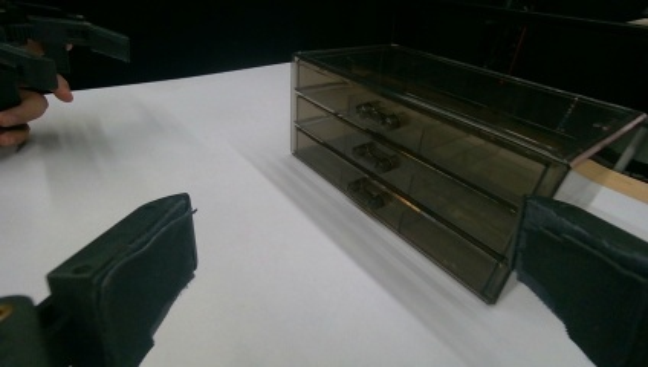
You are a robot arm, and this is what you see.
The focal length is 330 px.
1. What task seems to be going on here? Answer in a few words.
Handling a small drawer unit
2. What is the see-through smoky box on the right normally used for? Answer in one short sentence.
It is used for storing and organizing small items.
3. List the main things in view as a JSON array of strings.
["smoky transparent drawer unit", "white table surface", "dark gripper fingers", "part of a hand", "another dark gripper"]
4. dist the spot at column 474, row 245 to the drawer pulls at column 373, row 156? (in cm) Tell me briefly.
Roughly 9.5 centimeters.
